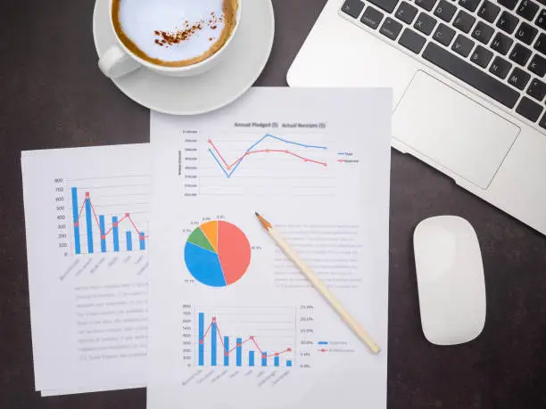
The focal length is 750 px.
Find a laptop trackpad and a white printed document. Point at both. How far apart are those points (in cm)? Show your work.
Laptop trackpad: at (452, 129), depth ≈ 65.8 cm
White printed document: at (87, 265), depth ≈ 68.7 cm
Offset in the image plane ≈ 34.9 cm
Depth offset = 68.7 − 65.8 = 2.9 cm
Total distance = √(offset in the image plane² + depth offset²) = √(34.9² + 2.9²) = 35.0 cm
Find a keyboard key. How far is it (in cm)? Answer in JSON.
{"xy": [470, 75], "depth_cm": 64.9}
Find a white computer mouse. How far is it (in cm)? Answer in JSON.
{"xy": [450, 280], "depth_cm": 65.5}
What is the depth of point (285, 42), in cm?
67.8
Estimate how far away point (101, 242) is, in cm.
68.6
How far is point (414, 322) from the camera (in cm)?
68.0
